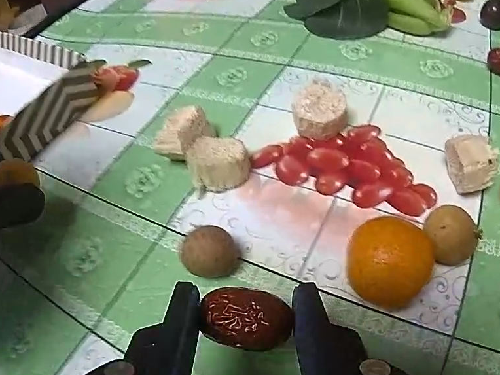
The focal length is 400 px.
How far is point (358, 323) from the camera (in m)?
0.144
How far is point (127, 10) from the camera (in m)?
0.382
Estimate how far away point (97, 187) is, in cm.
21.5
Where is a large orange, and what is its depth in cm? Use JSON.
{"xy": [390, 261], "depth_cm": 12.9}
